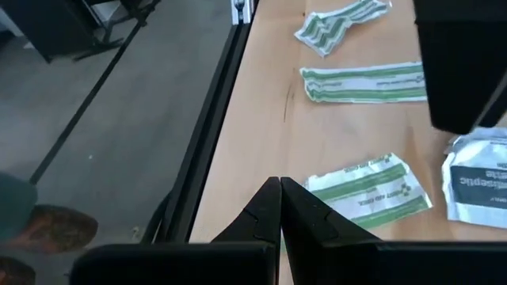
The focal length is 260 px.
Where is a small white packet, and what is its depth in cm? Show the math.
Position in the image: (374, 192)
Edge pixels: (359, 165), (376, 225)
Span in pixels = sqrt((376 - 359)**2 + (225 - 165)**2) = 62 px
True span ~ 3.4 cm
Depth = focal length * true span / span in pixels = 260 * 3.4 / 62 = 14.3 cm
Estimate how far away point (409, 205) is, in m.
0.12
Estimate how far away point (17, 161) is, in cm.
151.4
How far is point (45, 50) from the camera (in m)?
2.19
